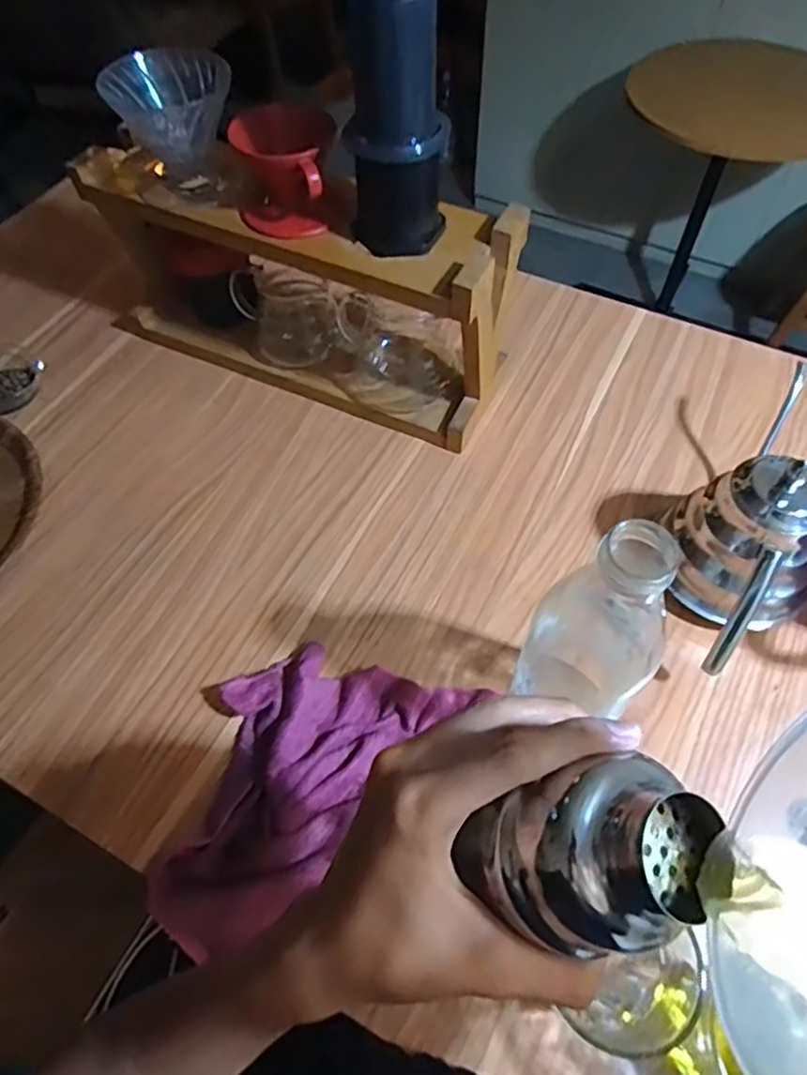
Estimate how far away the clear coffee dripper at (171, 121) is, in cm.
60.4
